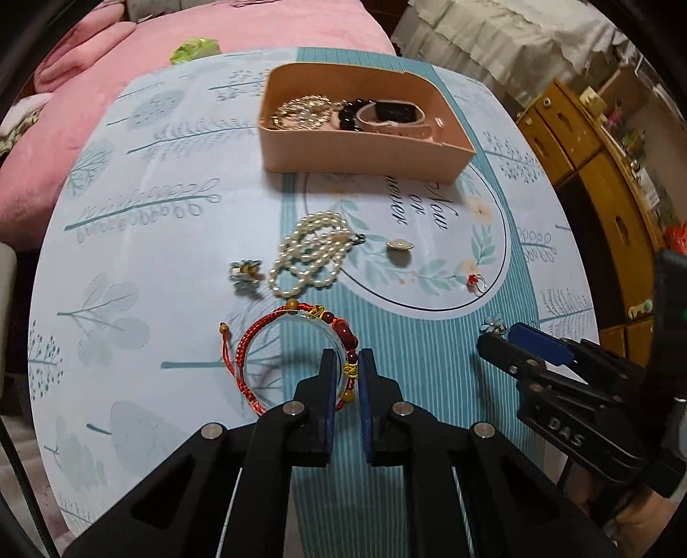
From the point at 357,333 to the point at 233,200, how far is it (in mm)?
136

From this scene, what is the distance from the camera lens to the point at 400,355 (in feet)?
0.560

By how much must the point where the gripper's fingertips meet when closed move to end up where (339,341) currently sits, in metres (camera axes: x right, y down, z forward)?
(-0.001, -0.009, 0.002)

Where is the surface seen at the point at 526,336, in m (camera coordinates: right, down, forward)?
(0.143, 0.035, 0.166)

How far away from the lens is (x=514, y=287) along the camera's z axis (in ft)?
0.671

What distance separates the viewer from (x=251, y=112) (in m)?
0.217

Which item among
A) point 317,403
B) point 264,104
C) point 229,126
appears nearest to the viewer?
point 317,403

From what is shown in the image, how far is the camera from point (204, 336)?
15.4cm

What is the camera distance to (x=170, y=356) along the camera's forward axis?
14.6 cm

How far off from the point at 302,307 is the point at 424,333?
9.1cm

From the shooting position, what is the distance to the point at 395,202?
0.676 feet

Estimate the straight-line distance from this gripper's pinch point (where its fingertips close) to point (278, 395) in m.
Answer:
0.053

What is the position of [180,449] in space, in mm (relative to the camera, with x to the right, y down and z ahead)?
(-47, 46, 56)

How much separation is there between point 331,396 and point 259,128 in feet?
0.572

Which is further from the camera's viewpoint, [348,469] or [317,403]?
[348,469]

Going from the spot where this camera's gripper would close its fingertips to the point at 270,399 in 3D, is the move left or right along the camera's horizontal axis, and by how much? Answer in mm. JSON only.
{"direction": "left", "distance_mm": 44}

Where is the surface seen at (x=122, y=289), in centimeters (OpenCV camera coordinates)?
(-16.7, -0.2, 15.0)

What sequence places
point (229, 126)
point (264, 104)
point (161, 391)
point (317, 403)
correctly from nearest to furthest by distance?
point (317, 403) < point (161, 391) < point (264, 104) < point (229, 126)

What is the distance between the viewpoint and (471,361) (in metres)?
0.178

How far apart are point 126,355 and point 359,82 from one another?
13.01 inches

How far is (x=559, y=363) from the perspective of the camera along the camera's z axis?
134 mm

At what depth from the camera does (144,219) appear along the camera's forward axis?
0.168 metres

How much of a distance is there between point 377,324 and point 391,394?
0.084 m

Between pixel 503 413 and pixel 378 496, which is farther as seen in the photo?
pixel 503 413

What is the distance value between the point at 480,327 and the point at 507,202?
0.497ft

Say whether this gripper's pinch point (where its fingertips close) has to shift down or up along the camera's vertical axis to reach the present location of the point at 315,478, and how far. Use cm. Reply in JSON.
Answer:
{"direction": "down", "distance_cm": 8.6}

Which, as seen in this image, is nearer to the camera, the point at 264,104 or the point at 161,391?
the point at 161,391
